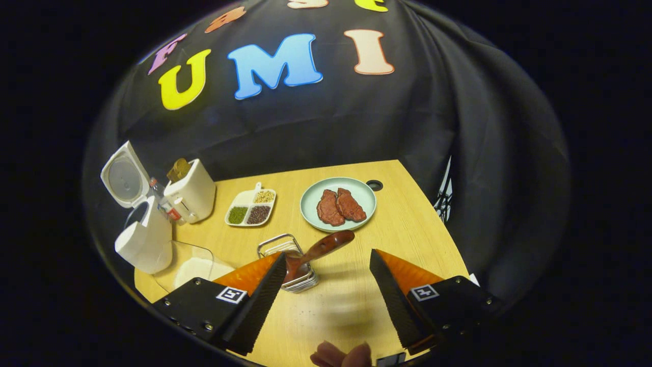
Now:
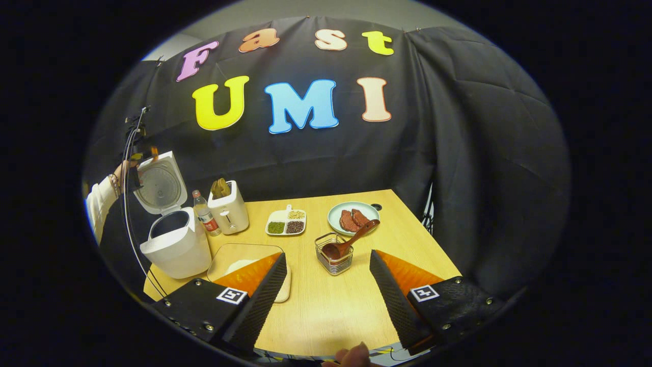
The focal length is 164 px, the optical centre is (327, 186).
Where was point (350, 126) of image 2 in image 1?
[338, 81]
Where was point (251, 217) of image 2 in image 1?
[218, 201]
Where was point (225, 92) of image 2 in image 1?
[187, 69]
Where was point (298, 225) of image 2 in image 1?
[263, 212]
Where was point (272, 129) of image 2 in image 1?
[238, 95]
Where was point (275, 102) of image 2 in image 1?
[240, 66]
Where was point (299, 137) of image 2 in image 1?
[273, 100]
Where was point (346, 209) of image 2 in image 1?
[330, 188]
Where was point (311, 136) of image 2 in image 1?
[289, 96]
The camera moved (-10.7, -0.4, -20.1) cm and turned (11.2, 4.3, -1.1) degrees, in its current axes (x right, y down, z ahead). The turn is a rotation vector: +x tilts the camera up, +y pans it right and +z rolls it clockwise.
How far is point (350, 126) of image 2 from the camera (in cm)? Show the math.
In image 1: (338, 81)
Lens distortion: too large to triangulate
Estimated depth ~ 75.6 cm
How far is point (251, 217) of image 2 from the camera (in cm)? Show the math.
In image 1: (218, 201)
Lens distortion: too large to triangulate
Estimated depth ~ 65.6 cm
